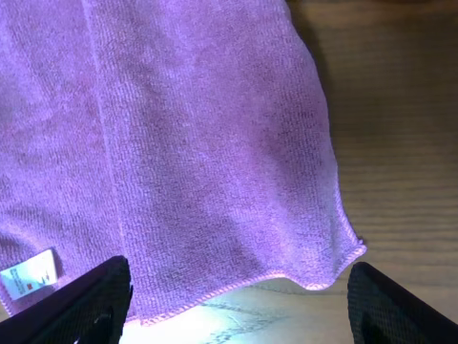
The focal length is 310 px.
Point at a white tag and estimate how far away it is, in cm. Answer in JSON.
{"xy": [32, 275], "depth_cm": 19.9}
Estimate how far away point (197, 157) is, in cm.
18.8
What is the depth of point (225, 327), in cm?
19.6
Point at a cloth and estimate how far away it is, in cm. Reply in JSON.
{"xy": [136, 108], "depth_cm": 18.2}
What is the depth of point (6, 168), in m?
0.209
